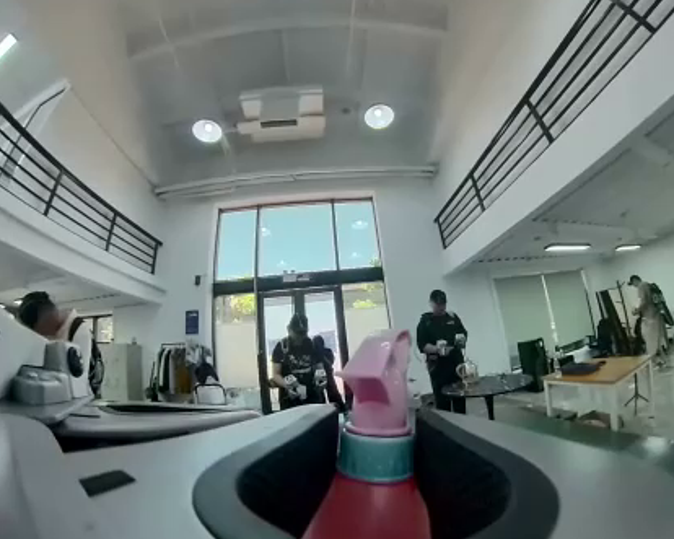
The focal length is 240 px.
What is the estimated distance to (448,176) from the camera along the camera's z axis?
3.454 m

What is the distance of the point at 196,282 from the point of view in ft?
12.023

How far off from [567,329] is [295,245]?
5.020m

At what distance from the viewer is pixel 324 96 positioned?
132.84 inches

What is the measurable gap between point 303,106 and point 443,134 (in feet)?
6.906

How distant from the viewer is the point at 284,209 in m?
4.199

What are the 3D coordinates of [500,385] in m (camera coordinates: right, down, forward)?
(1.043, 0.752, 1.264)

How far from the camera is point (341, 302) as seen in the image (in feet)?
12.195

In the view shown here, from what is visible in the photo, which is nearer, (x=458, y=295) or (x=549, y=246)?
(x=549, y=246)

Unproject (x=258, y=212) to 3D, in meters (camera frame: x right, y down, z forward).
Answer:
(-1.350, -0.968, 4.194)

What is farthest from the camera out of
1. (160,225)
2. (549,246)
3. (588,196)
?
(160,225)

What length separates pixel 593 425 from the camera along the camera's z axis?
113.2 centimetres

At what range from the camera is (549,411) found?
161.6 centimetres

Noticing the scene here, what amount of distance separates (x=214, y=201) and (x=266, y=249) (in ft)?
4.230

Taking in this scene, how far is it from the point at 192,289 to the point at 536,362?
539.2 centimetres

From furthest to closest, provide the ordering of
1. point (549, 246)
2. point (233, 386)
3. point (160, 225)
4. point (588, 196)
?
1. point (160, 225)
2. point (233, 386)
3. point (549, 246)
4. point (588, 196)

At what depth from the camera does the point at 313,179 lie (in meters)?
4.078

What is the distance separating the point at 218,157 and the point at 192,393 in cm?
367.5

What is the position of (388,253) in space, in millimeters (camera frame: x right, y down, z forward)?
(786, -260, 3753)

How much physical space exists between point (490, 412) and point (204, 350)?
3496 millimetres

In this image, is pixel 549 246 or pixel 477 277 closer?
pixel 549 246

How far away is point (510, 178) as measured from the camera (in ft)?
6.954
